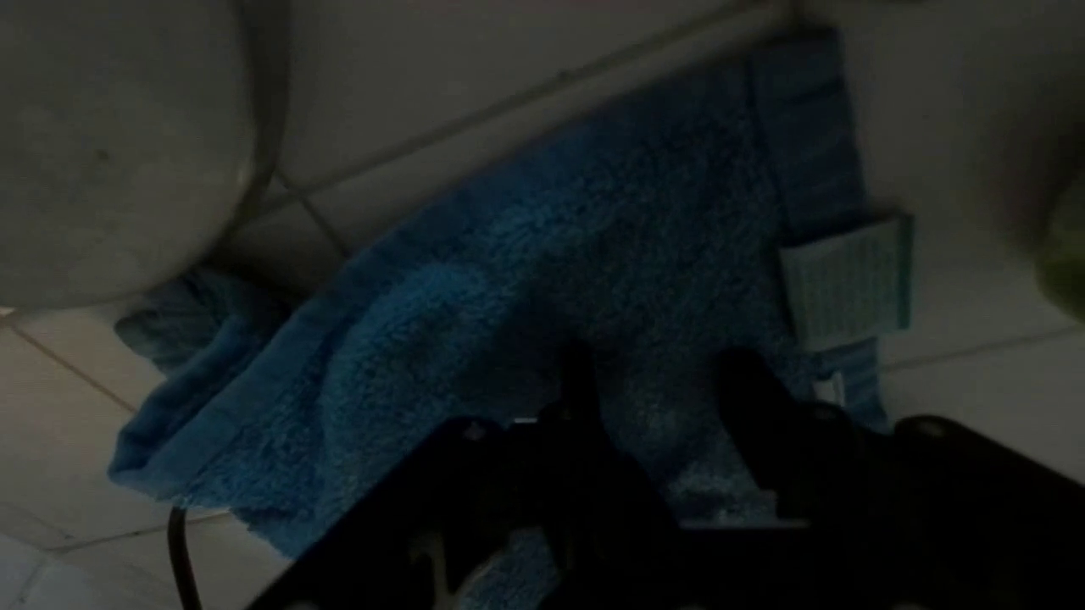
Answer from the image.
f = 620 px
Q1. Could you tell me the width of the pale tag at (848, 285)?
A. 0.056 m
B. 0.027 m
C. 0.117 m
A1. B.

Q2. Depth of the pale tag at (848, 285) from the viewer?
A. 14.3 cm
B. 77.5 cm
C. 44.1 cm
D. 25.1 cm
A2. A.

